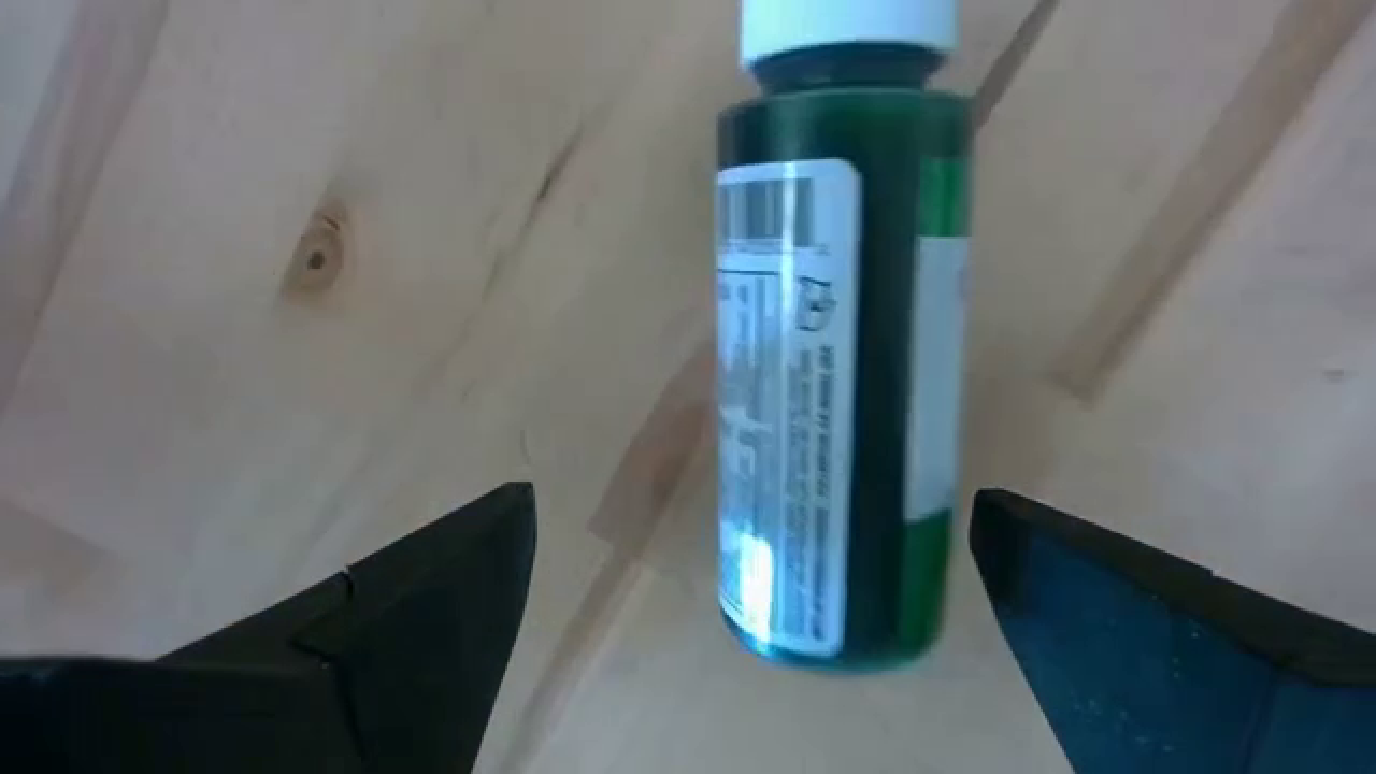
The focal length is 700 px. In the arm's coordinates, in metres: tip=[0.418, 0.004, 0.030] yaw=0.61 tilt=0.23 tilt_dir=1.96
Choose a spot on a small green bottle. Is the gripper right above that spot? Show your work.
Small green bottle: pixel (843, 151)
Spot straight below the gripper: (758, 514)
Gap right in the picture ≈ 0.006 m
Gap up in the picture ≈ 0.051 m
Picture right, in the arm's axes = (cos(yaw), sin(yaw)) = (cos(0.61), sin(0.61)) = (0.820, 0.573)
Picture up, in the arm's axes = (-sin(yaw), cos(yaw)) = (-0.573, 0.820)
Move = gap right * picture right + gap up * picture up = 0.006 * (0.820, 0.573) + 0.051 * (-0.573, 0.820) = (-0.024, 0.045) m
New position = tip + move = (0.418, 0.004) + (-0.024, 0.045) = (0.394, 0.049) m
Distance to move = sqrt((-0.024)^2 + 0.045^2) = 0.051 m
Lined up (within 0.02 m)? 0.051 >= 0.02, so no
